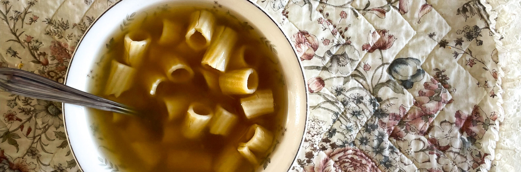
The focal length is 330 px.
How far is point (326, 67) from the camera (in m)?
0.244
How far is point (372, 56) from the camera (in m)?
0.244
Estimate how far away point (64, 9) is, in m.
0.237
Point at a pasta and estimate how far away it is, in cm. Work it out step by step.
Pixel: (220, 48)
Edge pixels: (212, 67), (230, 28)
Size in the image = sqrt((230 - 212)^2 + (67 - 28)^2) = 43 px
Physical size ≈ 3.0 cm
Depth = focal length * physical size / size in the image = 330 * 3.0 / 43 = 23.0 cm
